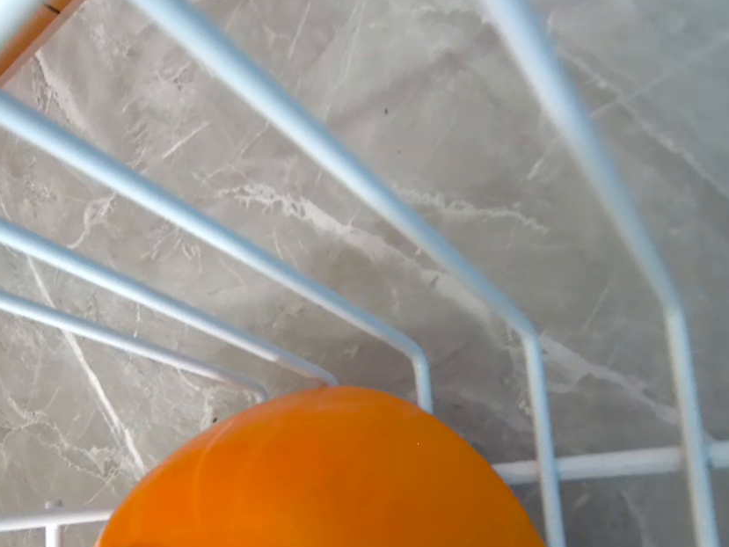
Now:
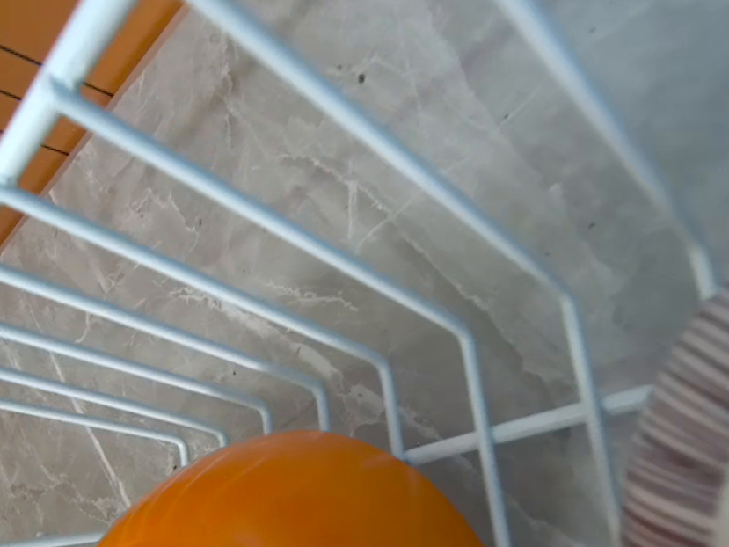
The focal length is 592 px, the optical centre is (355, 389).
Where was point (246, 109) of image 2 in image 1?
out of view
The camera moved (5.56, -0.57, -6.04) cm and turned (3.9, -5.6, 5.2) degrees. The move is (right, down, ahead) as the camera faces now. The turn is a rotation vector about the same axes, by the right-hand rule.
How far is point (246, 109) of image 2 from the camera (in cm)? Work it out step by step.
Same point in image 1: out of view, so can't triangulate
Depth by eye ≈ 24.9 cm
